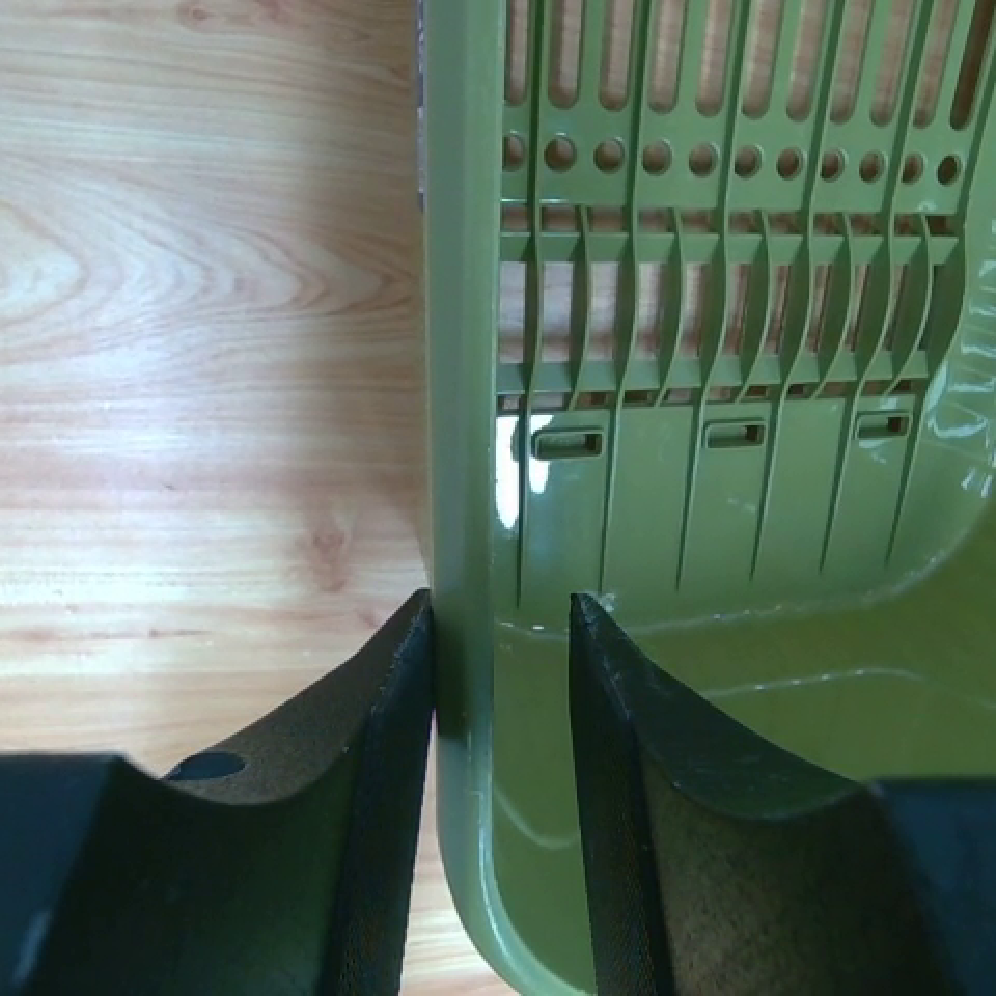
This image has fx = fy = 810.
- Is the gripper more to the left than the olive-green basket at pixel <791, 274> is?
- Yes.
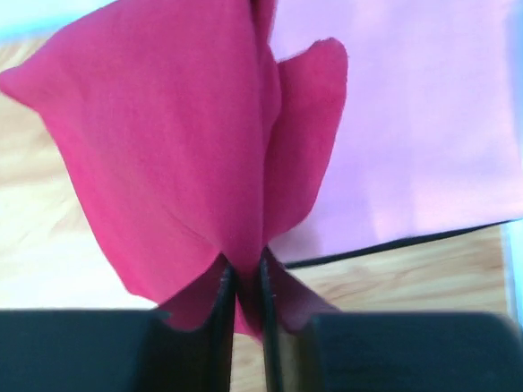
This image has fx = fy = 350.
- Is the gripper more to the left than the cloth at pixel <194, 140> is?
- No.
